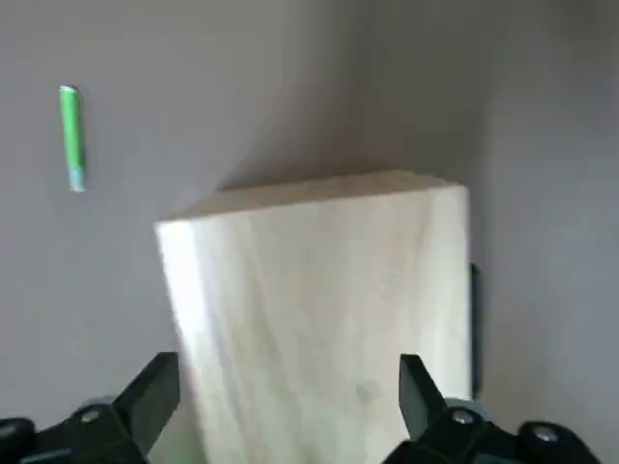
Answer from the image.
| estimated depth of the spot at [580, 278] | 552 millimetres |
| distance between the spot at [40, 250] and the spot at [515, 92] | 678 millimetres |
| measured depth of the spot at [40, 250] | 515 millimetres |
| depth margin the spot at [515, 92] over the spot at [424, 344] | 147 millimetres |
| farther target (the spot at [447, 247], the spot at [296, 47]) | The spot at [296, 47] |
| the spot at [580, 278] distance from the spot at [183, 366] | 607 millimetres |
